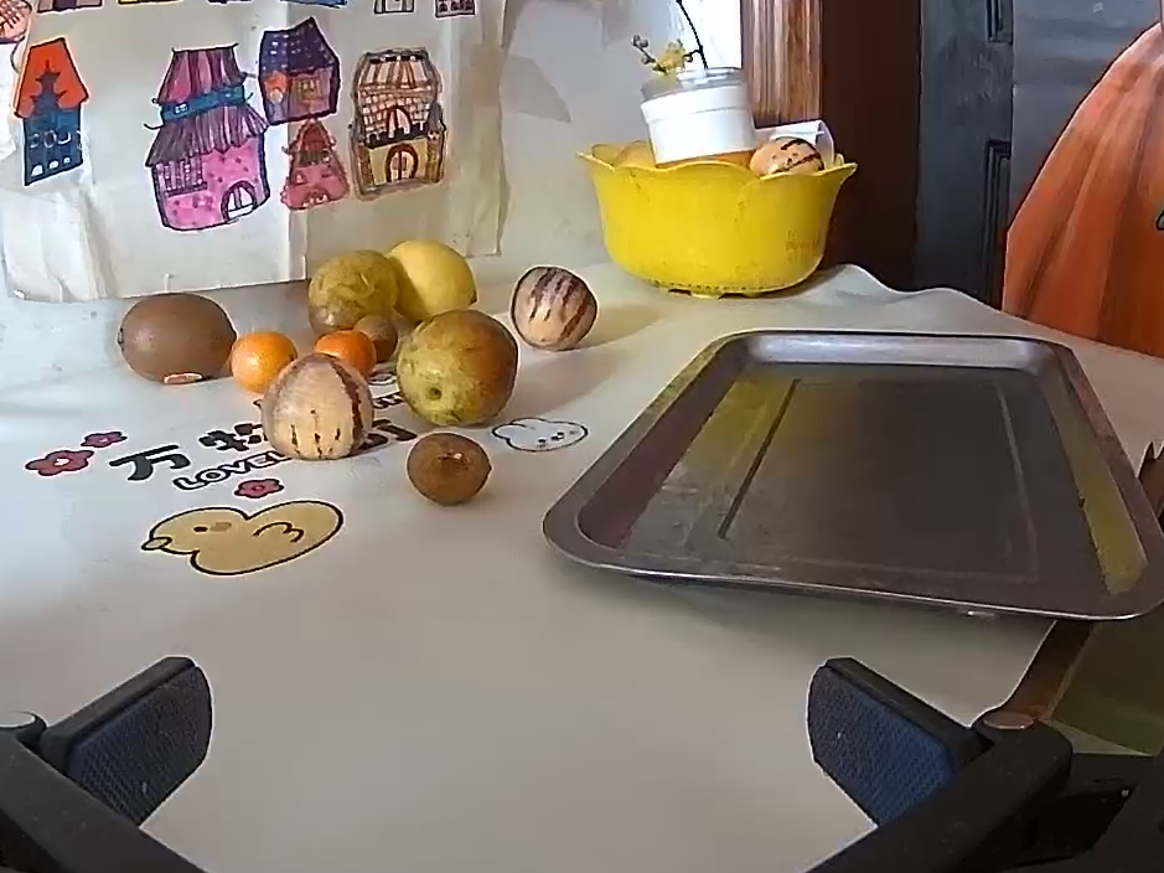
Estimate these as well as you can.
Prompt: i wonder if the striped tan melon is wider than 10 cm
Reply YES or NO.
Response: NO

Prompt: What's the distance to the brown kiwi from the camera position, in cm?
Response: 46.7

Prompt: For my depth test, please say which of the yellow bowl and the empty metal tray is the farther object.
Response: yellow bowl

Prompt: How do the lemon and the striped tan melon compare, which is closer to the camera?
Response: striped tan melon

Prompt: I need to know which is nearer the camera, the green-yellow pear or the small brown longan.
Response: small brown longan

